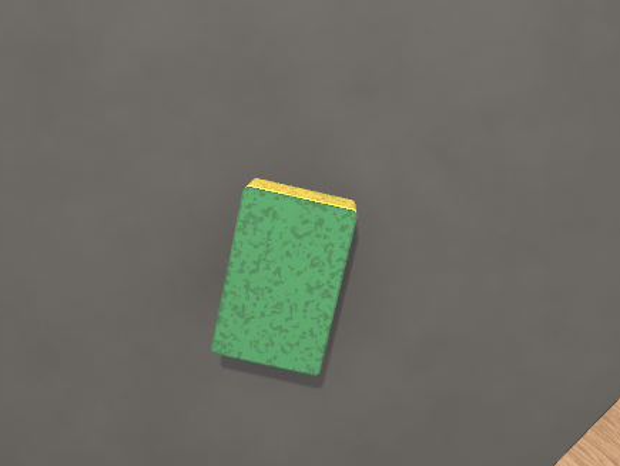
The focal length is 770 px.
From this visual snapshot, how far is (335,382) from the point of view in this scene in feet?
1.384

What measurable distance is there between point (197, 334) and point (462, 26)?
0.698 ft

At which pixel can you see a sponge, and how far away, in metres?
[284,277], 0.371 metres

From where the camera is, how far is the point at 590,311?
409mm

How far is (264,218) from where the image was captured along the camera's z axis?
0.366 metres

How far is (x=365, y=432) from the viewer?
1.401 feet

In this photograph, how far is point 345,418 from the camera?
42.6 cm

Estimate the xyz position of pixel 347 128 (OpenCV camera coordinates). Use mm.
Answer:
(19, -53, 396)

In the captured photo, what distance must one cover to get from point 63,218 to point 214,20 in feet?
0.428

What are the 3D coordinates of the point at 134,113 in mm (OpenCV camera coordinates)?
(-90, -61, 399)

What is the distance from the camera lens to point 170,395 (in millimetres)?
427

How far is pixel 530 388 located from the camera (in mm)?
418

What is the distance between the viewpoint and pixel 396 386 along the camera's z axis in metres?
0.421
